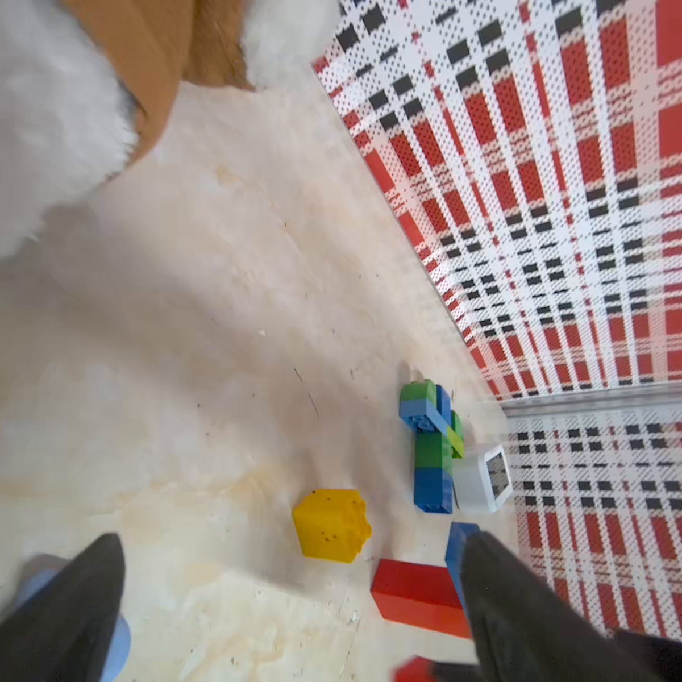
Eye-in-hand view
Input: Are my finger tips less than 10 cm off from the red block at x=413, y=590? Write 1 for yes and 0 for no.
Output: 0
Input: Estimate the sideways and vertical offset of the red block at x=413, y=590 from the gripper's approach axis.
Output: 9.8 cm to the right and 22.4 cm down
